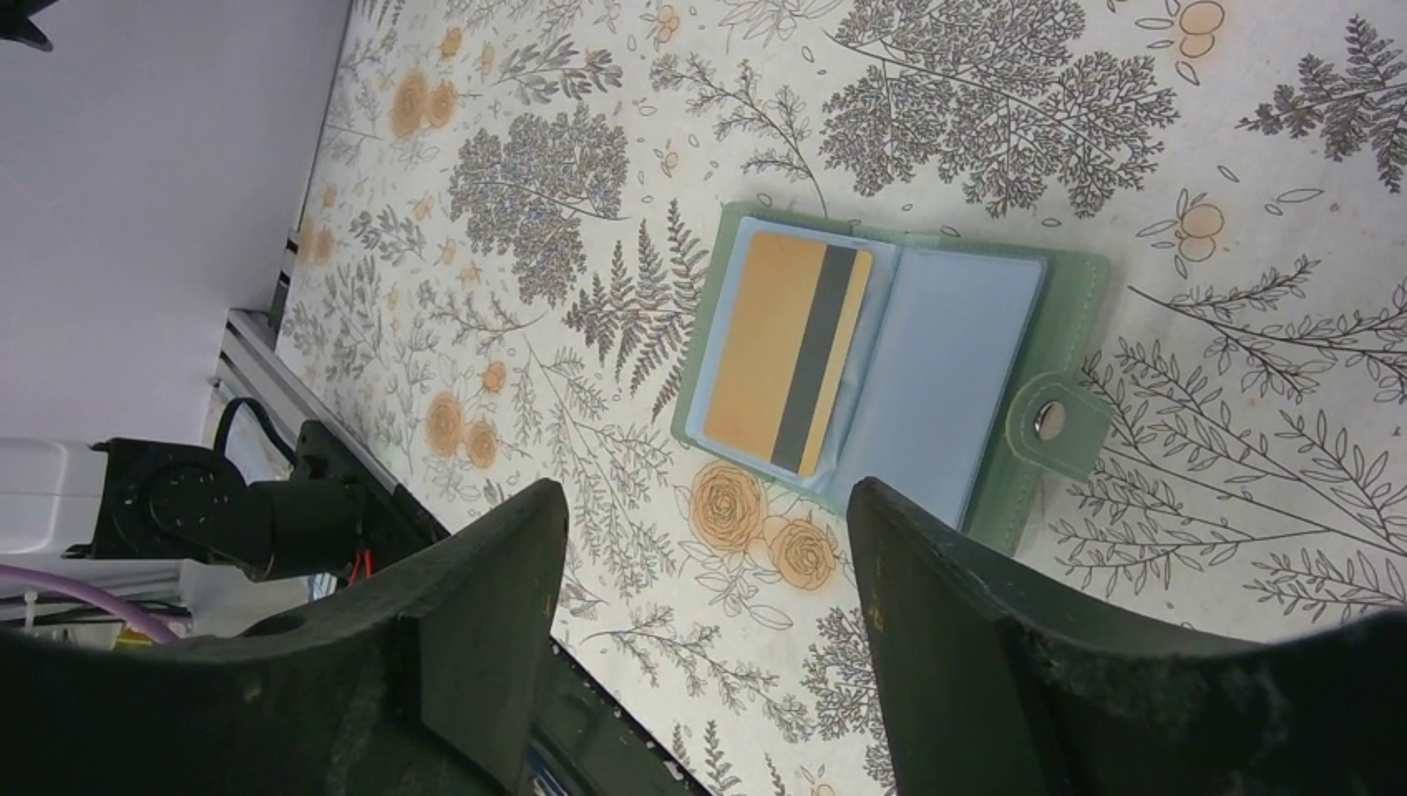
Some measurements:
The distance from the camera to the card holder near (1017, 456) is 20.5 cm.
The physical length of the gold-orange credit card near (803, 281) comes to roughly 8.5 cm.
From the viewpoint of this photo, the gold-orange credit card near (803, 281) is 27.0 cm away.
